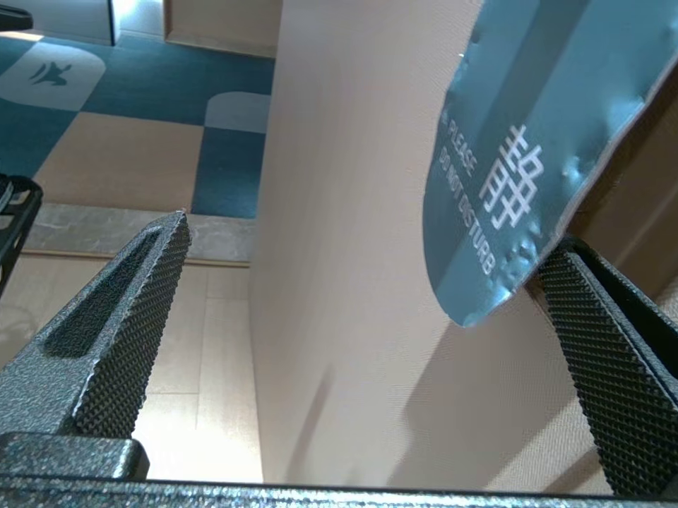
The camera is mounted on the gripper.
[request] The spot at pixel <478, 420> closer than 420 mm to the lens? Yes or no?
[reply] yes
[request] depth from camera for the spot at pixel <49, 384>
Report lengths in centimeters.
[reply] Estimated at 6.5 cm.
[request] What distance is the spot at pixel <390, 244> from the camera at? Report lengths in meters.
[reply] About 0.324 m.
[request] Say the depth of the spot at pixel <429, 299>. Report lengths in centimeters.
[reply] Maybe 26.8 cm.
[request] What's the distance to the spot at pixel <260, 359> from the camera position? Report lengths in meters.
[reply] 1.013 m or so.
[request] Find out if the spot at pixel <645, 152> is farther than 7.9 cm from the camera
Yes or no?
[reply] yes
